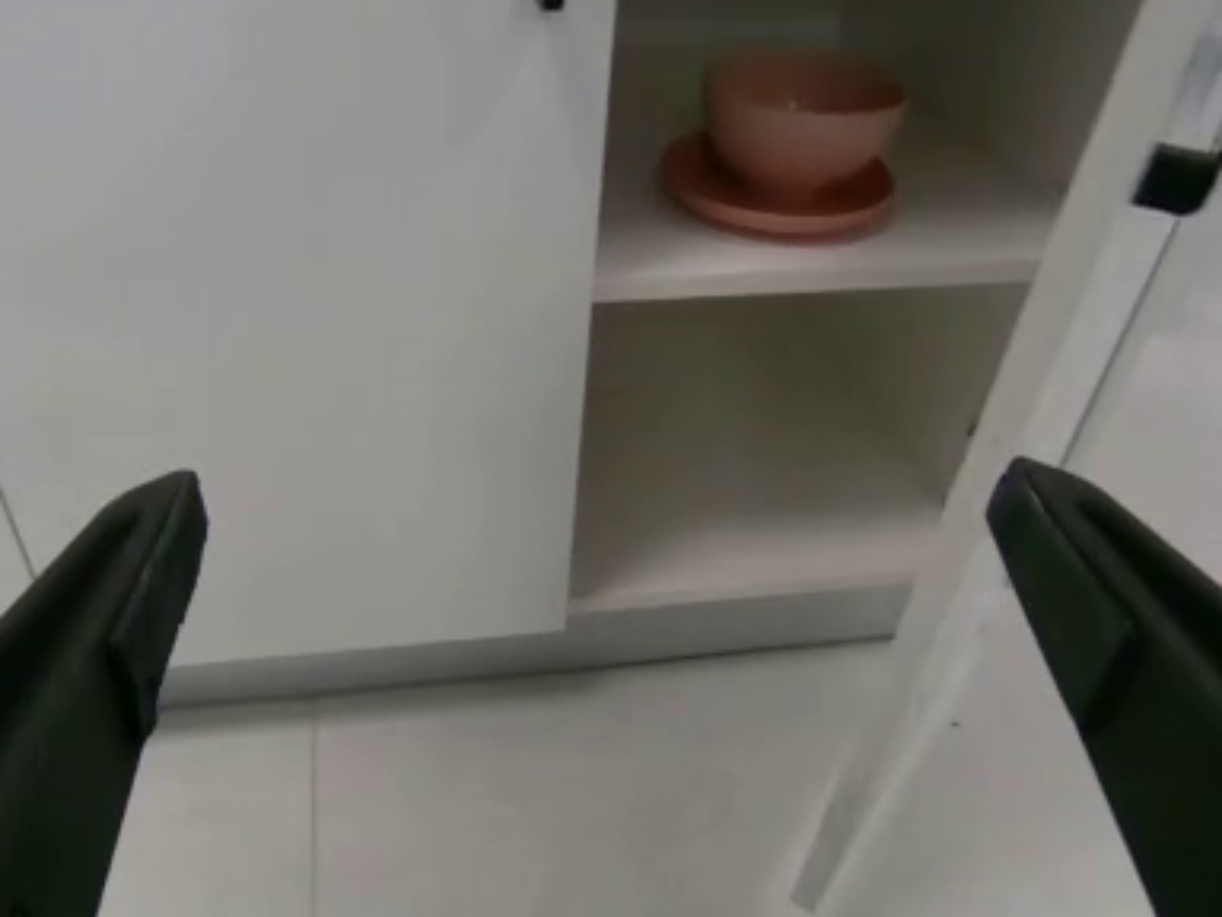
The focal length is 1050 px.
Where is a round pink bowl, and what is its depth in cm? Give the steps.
Pixel: (835, 125)
Edge pixels: (708, 122), (898, 122)
Apparent size = 898 - 708 = 190 px
Actual size ≈ 12.9 cm
Depth = focal length × actual size / apparent size = 1050 × 12.9 / 190 = 71.3 cm
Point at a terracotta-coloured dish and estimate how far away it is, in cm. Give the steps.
Pixel: (835, 214)
Edge pixels: (658, 172), (890, 212)
Apparent size = √((890 - 658)² + (212 - 172)²) = 235 px
Actual size ≈ 16.5 cm
Depth = focal length × actual size / apparent size = 1050 × 16.5 / 235 = 73.7 cm
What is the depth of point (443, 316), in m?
0.653
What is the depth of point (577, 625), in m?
0.926
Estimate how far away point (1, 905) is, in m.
0.079
